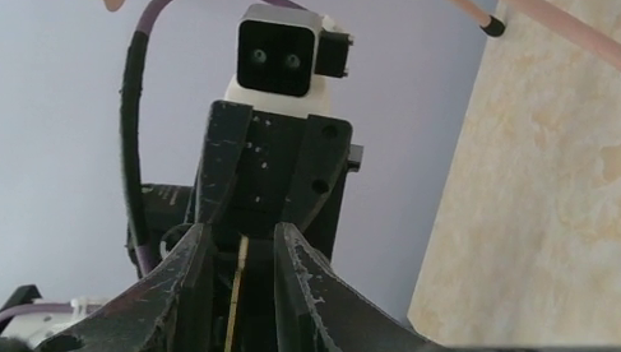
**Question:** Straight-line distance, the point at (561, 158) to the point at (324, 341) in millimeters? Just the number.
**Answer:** 427

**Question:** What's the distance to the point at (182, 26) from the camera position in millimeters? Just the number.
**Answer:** 725

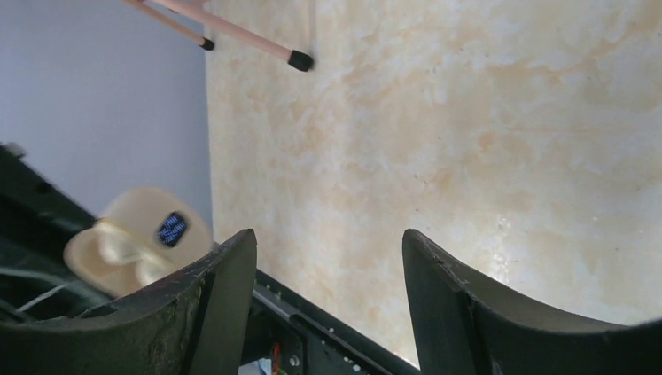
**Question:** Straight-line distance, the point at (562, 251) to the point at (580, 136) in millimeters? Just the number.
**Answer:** 72

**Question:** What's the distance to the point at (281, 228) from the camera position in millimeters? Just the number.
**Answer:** 538

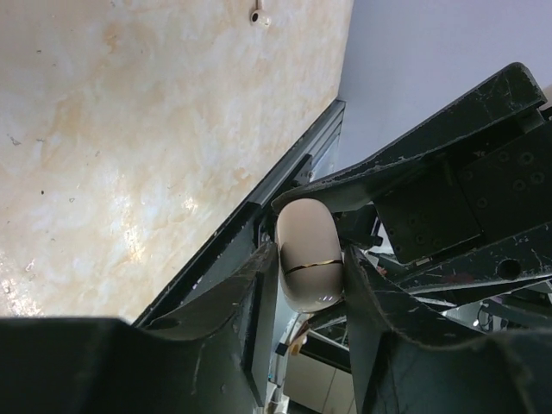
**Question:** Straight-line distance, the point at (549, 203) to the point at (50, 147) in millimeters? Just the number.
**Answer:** 230

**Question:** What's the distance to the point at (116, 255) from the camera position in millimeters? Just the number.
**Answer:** 261

